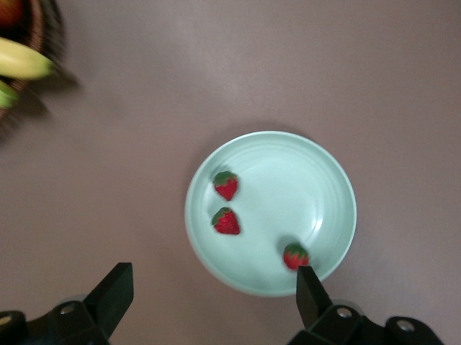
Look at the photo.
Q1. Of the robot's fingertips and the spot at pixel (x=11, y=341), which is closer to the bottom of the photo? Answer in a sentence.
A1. The spot at pixel (x=11, y=341) is closer to the bottom edge than the robot's fingertips.

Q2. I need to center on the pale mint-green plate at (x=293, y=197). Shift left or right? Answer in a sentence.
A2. The answer is right.

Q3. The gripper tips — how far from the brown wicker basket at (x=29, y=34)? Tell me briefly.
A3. Around 38.4cm, I'd say.

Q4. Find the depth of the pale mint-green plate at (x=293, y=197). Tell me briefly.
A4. Roughly 34.5cm from the viewpoint.

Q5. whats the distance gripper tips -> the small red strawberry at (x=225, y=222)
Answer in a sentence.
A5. I estimate 17.4cm.

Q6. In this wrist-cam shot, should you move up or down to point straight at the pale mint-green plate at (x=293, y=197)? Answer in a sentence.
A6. The answer is up.

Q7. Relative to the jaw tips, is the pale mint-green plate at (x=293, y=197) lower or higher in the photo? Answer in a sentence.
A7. The pale mint-green plate at (x=293, y=197) is higher in the photo.

